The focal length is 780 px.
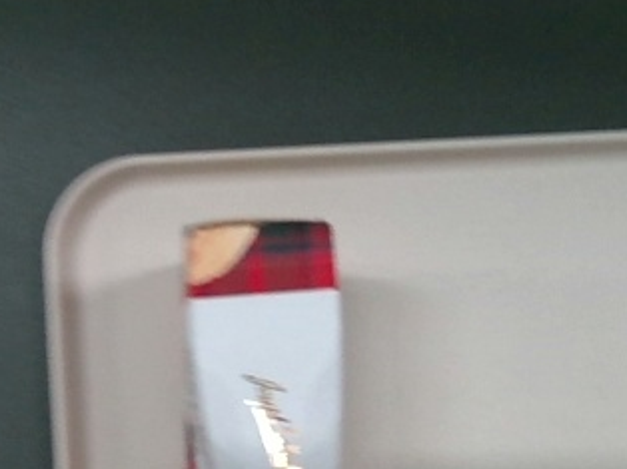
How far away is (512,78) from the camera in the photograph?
30.6cm

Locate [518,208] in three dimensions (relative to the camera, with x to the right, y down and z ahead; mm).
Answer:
(74, -9, 298)

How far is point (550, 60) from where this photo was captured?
1.014ft

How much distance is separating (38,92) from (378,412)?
170mm

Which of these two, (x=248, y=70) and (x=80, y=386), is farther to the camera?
(x=248, y=70)

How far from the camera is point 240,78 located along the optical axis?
29.2 cm

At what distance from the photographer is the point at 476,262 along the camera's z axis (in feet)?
0.960

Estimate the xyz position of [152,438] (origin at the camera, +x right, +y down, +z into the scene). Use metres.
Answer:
(-0.057, 0.073, 0.267)

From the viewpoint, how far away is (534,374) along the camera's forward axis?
289 mm

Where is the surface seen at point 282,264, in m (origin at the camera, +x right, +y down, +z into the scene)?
(-0.008, 0.008, 0.199)

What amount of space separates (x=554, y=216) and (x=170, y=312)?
145mm

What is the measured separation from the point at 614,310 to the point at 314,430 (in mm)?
151

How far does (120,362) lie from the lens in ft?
0.884

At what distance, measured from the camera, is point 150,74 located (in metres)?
0.287

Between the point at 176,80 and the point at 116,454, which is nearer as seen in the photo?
the point at 116,454

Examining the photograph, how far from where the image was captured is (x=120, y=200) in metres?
0.278

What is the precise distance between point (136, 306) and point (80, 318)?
0.021 meters

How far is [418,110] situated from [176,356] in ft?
0.417

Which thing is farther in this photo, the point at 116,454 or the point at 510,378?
the point at 510,378

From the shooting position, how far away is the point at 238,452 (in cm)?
19.5

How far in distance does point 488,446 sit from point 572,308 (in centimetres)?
5.9
